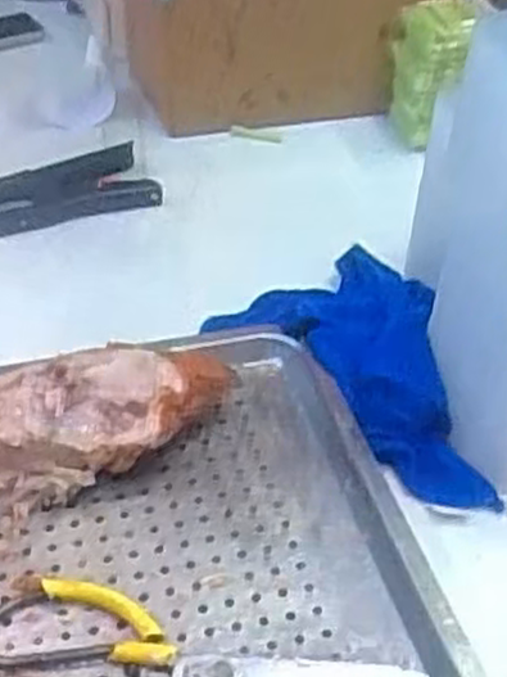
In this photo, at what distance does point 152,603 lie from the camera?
56.2 cm

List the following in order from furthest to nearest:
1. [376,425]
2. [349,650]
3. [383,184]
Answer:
[383,184]
[376,425]
[349,650]

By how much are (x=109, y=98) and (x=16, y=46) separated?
0.818ft

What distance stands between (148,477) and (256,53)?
659 mm

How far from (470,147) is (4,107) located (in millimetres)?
739

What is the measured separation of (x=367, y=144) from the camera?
1.039 metres

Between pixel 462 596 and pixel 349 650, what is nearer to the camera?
pixel 349 650

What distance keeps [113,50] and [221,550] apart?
0.871 meters

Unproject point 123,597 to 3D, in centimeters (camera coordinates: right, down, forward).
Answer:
(-7.5, 15.0, 54.9)

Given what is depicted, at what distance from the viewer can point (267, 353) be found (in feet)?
2.351

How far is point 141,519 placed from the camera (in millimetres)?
609

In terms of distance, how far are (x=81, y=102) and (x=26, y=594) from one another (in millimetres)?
687

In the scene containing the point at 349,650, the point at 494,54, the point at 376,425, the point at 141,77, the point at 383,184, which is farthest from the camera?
the point at 141,77

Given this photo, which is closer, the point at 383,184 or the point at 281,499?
the point at 281,499

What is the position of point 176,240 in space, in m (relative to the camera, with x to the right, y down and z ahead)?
(-0.085, -0.107, 1.066)

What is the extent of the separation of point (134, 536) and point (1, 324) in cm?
88.7

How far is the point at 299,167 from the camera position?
3.352 ft

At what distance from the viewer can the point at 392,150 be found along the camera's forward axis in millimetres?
1013

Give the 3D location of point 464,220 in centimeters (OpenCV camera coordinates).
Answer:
(13.9, -7.8, 66.8)

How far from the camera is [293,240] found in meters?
1.052

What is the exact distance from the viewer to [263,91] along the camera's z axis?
113.3cm

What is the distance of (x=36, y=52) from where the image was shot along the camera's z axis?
1.232 m

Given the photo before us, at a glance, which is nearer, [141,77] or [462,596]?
[462,596]
